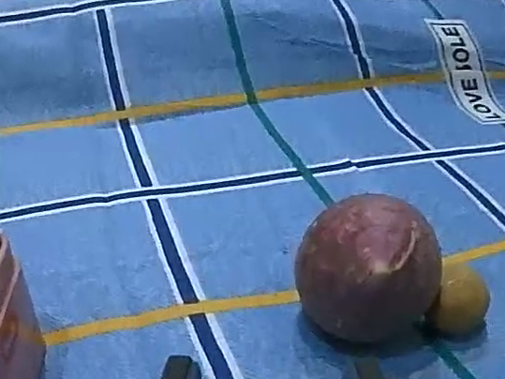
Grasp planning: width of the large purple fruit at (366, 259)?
5 cm
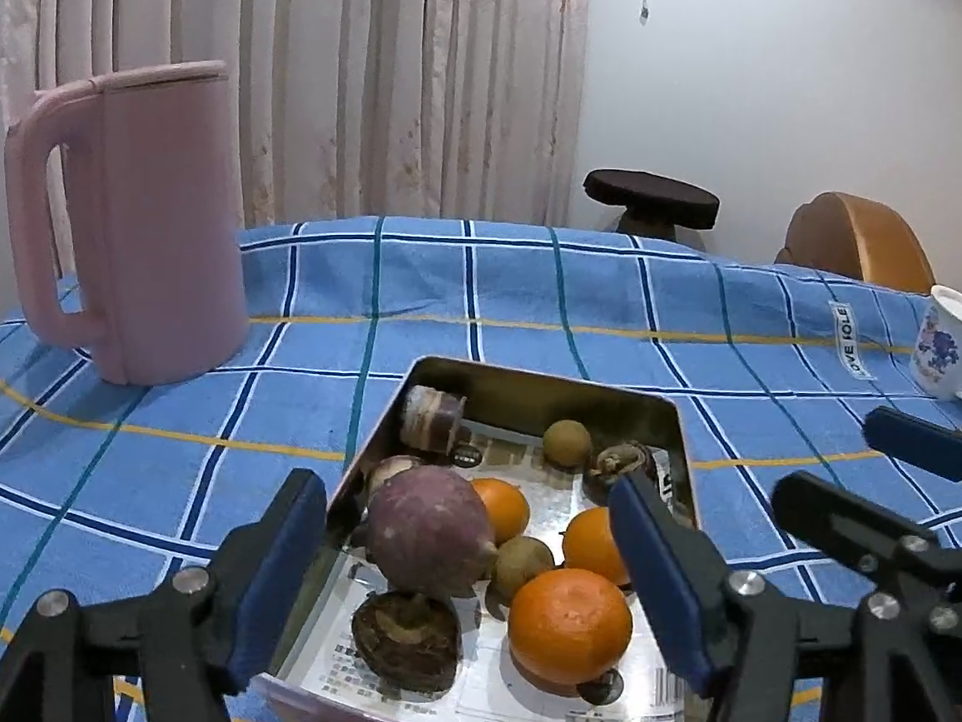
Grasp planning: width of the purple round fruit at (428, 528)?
4 cm
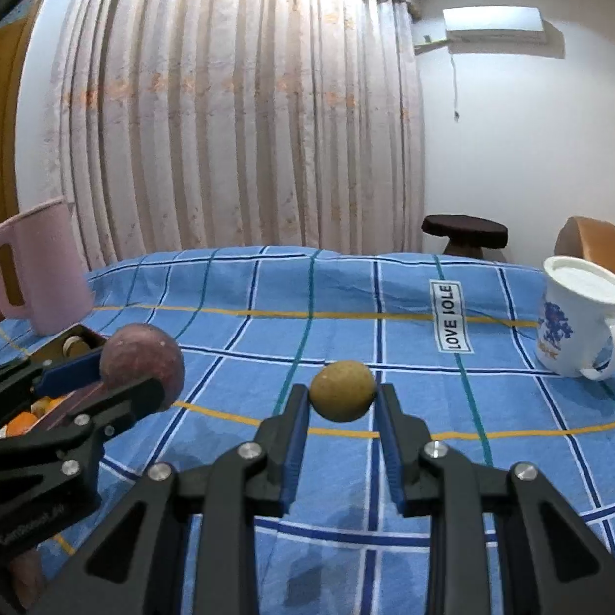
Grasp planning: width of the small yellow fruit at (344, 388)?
3 cm
